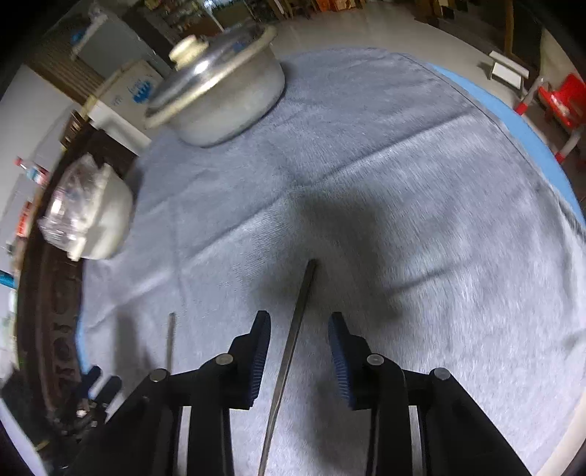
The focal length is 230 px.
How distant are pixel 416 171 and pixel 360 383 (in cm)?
16.2

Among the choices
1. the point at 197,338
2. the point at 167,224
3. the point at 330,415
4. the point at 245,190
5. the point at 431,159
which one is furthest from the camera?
the point at 167,224

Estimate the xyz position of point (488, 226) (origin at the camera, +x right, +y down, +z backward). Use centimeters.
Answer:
(14.5, -2.4, -12.4)

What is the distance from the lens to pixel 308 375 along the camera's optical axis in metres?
0.15

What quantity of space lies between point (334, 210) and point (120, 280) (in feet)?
1.08

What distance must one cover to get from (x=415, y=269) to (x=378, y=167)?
9.0 centimetres

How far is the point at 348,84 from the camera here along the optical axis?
21.1cm

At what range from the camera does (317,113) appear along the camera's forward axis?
0.21m

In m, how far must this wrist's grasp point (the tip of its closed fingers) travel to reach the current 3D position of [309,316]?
0.03

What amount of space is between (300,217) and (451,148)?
0.501 feet

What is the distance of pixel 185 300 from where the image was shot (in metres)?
0.21

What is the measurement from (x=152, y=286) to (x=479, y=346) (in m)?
0.33

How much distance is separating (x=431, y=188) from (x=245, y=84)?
8.42 inches

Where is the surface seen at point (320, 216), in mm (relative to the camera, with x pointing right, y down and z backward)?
(18, -33, -176)

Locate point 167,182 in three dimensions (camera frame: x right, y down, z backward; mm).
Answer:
(-193, -112, -282)

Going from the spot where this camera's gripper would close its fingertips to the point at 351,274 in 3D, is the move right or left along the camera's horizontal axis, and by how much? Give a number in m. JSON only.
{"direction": "right", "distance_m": 0.037}

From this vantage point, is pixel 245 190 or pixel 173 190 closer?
pixel 245 190

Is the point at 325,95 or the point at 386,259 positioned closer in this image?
the point at 386,259

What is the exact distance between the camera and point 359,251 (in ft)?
0.52

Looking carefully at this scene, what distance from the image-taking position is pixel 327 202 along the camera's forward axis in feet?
0.58

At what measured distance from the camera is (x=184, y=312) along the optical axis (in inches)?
7.97

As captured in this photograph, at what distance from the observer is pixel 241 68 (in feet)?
0.54

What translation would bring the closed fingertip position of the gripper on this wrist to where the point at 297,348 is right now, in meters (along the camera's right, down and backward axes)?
(-0.001, 0.029, -0.025)

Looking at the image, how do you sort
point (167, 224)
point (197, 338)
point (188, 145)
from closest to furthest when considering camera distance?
point (197, 338)
point (167, 224)
point (188, 145)

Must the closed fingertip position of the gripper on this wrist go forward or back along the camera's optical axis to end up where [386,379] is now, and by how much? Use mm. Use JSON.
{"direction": "back", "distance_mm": 63}

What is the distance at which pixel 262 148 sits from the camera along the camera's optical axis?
0.735 ft

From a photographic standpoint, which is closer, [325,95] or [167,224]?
[325,95]
